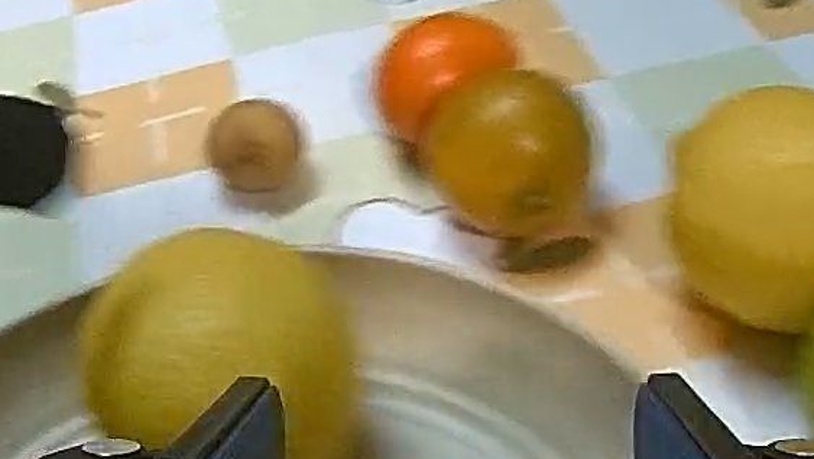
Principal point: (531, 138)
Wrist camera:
Input: where is the lemon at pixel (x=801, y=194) relative to the camera? answer as x, y, z in centimeters, using x right, y down, z forward.
Output: (7.0, 1.0, 22.0)
